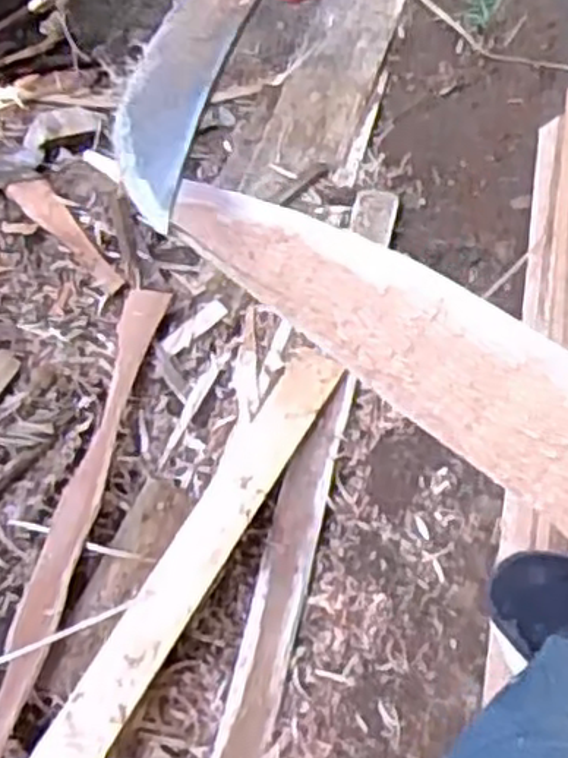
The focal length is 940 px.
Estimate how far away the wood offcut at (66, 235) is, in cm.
108.5
